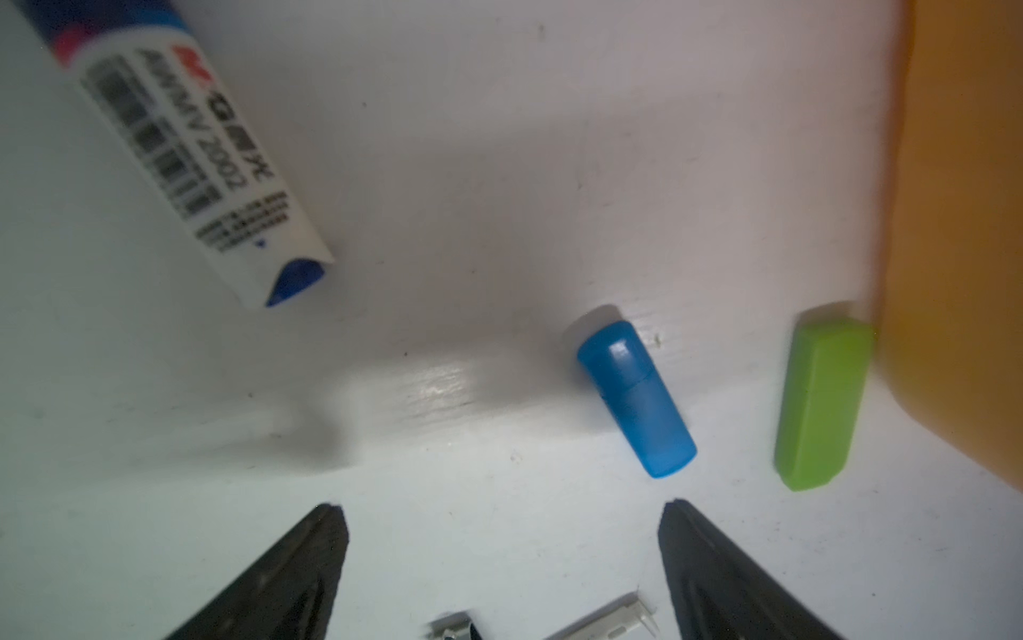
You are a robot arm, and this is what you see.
> need distance the green usb flash drive located at x=822, y=399 to the blue usb flash drive located at x=637, y=393
5.8 cm
> What's the camera's distance to the green usb flash drive located at x=822, y=399?
10.6 cm
> What distance is the blue usb flash drive located at x=637, y=393 from the camera at?
9.8 cm
> What's the end-to-end length of the green usb flash drive located at x=822, y=399?
5.8 cm
> For my lab report, what is the width of the blue usb flash drive located at x=637, y=393?
1.6 cm
